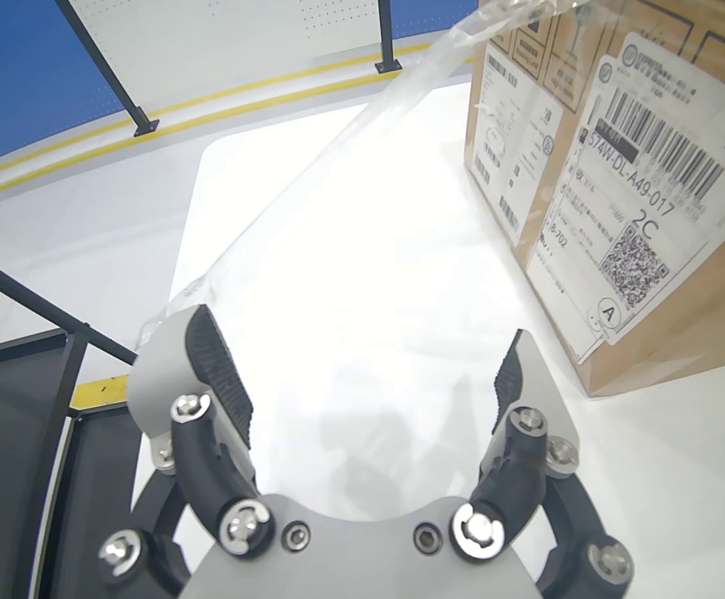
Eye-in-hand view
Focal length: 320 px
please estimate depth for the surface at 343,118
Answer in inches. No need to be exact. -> around 15 inches
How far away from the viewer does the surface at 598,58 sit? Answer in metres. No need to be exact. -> around 0.12 metres
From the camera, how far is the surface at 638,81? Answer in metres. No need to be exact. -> around 0.11 metres
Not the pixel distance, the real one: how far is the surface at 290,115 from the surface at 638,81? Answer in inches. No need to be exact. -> around 73 inches
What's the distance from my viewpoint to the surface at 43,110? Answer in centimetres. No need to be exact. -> around 156 centimetres
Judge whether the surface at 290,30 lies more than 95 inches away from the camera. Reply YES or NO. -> NO
